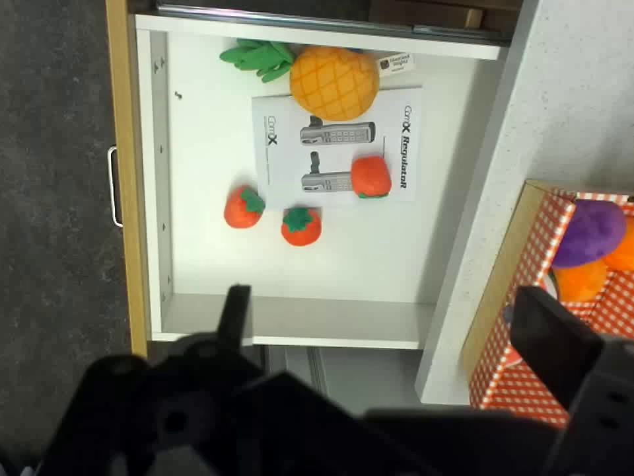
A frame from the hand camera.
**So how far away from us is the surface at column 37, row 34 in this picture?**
45.0 inches

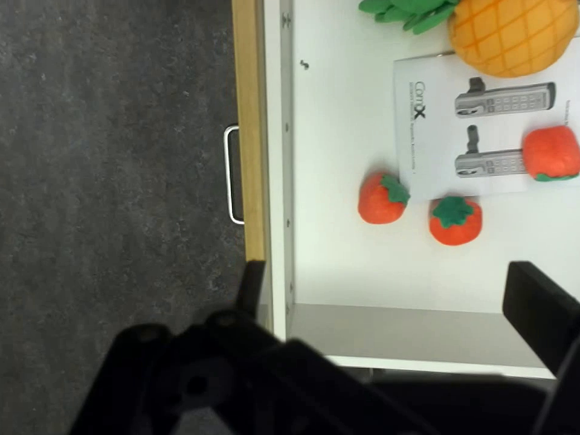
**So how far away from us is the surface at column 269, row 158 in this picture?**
15.0 inches

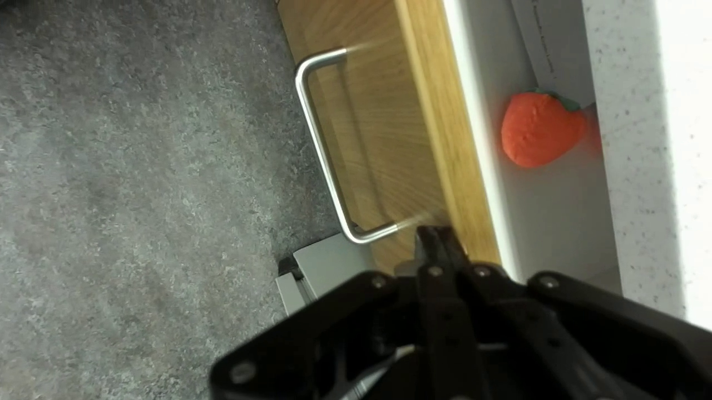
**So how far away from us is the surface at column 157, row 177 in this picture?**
35.7 inches

